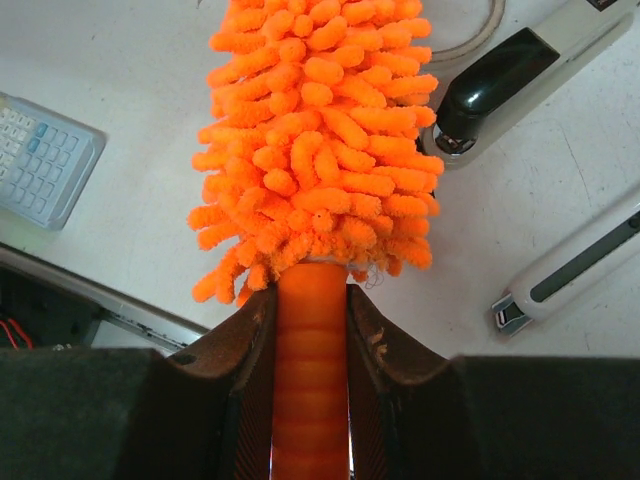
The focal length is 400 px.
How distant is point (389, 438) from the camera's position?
6.0 cm

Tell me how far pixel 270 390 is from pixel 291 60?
111 millimetres

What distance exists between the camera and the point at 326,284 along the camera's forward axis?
0.413 ft

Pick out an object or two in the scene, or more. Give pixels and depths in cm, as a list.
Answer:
- black stapler (515,75): 20.4 cm

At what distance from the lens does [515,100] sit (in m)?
0.21

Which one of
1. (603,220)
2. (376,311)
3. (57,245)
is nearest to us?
(376,311)

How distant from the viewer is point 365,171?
131 mm

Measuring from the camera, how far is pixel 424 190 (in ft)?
0.44

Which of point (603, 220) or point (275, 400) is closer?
point (275, 400)

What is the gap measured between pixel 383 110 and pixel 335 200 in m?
0.04

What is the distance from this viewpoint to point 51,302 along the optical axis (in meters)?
0.28

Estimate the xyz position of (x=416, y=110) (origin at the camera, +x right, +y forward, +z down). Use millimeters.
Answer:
(34, 139, -47)

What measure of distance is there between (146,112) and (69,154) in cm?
6.5

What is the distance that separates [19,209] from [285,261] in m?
0.28

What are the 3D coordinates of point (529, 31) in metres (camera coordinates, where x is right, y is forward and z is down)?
(0.114, 0.212, -0.115)

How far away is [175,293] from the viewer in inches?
10.96

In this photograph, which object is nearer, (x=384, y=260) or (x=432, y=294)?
(x=384, y=260)

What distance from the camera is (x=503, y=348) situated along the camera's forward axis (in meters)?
0.23
